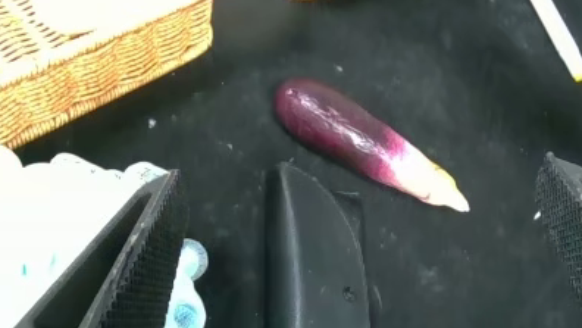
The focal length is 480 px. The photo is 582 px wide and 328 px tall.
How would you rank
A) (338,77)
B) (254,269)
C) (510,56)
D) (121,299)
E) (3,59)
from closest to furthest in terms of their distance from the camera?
(121,299)
(254,269)
(3,59)
(338,77)
(510,56)

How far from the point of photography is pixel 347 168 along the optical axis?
36.5 centimetres

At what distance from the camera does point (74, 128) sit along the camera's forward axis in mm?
335

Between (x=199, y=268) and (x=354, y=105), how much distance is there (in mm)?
169

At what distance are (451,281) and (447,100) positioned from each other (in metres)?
0.165

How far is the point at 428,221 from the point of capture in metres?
0.359

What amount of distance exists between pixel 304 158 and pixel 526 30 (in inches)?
11.72

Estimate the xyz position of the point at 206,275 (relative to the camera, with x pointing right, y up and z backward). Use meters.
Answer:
(-0.054, -0.072, -0.307)

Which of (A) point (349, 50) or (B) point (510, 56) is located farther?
(B) point (510, 56)

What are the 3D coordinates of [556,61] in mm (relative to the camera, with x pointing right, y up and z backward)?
(273, 106, -475)

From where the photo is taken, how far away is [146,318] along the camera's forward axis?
0.094m

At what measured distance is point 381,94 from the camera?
1.332 ft

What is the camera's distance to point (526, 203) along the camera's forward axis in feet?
1.269

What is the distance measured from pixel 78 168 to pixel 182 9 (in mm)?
133

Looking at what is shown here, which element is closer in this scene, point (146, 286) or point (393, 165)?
point (146, 286)

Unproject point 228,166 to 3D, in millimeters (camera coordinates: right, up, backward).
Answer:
(-44, -3, -346)

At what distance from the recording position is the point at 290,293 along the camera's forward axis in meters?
0.277

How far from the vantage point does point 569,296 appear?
1.162ft

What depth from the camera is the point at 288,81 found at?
359mm

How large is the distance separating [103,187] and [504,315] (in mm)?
287

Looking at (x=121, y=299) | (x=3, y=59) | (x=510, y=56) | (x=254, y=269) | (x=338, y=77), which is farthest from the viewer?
(x=510, y=56)

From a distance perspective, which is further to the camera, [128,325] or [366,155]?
[366,155]
